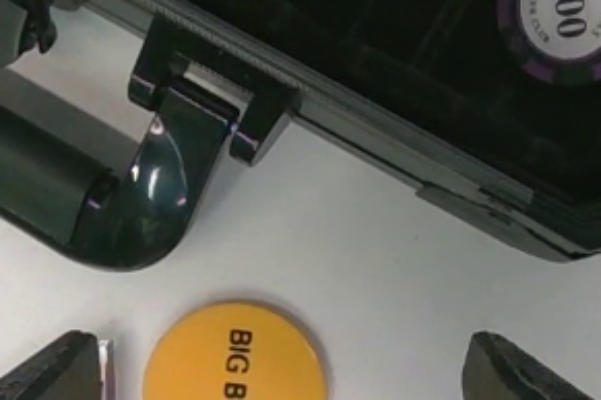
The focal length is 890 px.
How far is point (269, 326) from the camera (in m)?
0.23
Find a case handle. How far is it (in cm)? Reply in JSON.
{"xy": [112, 217], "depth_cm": 22.1}
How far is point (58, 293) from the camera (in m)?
0.24
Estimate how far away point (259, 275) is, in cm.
23.9
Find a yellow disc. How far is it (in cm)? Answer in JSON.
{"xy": [232, 372], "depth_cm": 23.4}
